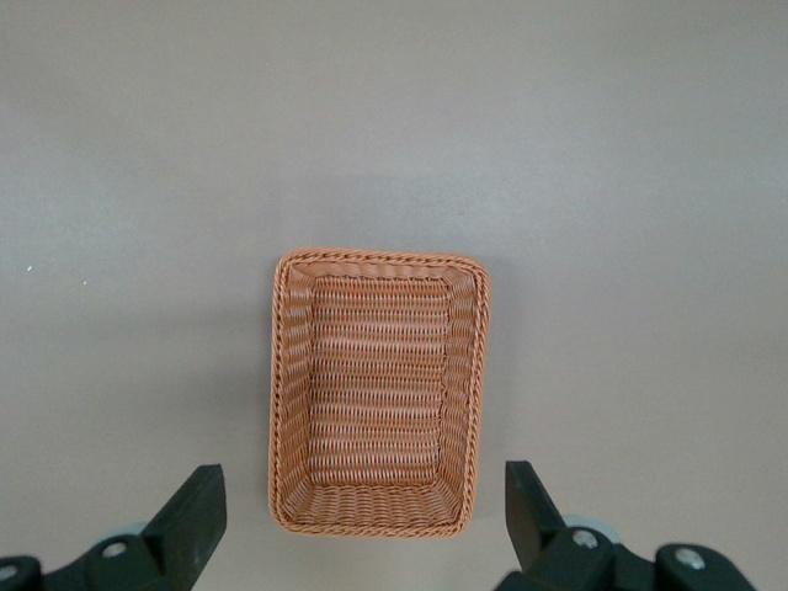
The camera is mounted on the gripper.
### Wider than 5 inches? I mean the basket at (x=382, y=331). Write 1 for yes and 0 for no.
1

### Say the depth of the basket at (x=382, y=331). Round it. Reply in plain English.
The range from the camera to the basket at (x=382, y=331) is 59 centimetres.

